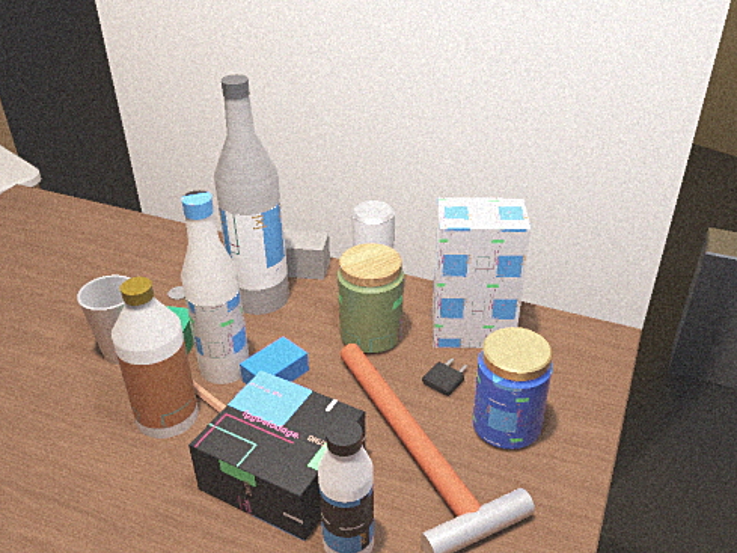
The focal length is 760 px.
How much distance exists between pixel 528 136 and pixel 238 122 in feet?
1.706

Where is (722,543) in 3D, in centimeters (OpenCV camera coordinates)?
(71.0, 53.5, 150.5)

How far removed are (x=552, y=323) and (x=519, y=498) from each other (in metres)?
0.306

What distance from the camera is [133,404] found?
79.3cm

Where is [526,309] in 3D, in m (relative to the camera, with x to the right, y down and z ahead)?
(0.206, 0.043, 0.984)

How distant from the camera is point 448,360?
894 mm

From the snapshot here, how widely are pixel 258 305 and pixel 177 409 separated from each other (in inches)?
8.41

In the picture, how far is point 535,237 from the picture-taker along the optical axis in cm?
127.9

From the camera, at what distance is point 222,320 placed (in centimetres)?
82.5

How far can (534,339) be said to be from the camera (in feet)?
2.502

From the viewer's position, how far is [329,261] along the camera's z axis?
1069 millimetres

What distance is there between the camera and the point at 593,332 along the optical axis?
0.946 meters

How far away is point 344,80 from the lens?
1259mm

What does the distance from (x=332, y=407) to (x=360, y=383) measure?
0.355 feet

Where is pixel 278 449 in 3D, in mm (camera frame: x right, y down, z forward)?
(-85, 163, 708)

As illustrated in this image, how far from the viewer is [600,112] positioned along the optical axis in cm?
112.0

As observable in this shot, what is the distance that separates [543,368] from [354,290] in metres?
0.237
